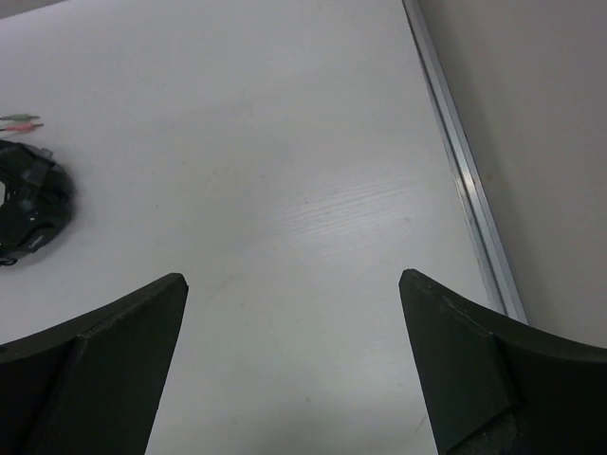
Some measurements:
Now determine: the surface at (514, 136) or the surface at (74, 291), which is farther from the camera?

The surface at (74, 291) is further.

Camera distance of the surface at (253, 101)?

It's about 489 mm away.

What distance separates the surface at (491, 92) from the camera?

That's 406 mm.

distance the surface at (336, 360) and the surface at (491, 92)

Looks like 345 mm.

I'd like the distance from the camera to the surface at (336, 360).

Roughly 428 mm from the viewpoint.

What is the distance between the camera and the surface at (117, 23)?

About 535 mm from the camera.

